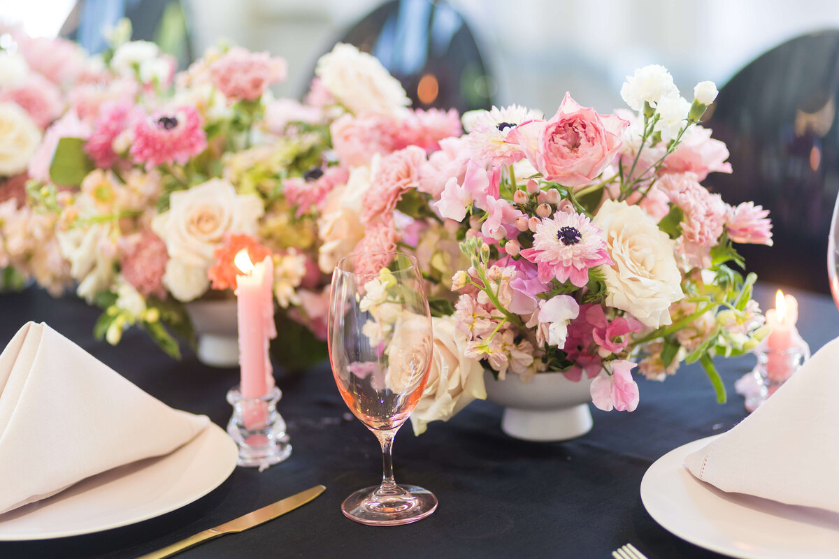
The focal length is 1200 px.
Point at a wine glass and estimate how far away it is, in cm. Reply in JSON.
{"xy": [380, 368], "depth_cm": 85.0}
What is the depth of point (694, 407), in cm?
106.2
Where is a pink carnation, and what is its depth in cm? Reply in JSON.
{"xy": [391, 182], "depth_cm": 99.1}
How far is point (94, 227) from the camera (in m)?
1.231
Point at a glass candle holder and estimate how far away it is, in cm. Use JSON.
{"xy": [257, 429], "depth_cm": 100.2}
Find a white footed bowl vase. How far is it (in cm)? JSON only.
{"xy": [542, 406], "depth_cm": 98.8}
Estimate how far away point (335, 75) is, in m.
1.197
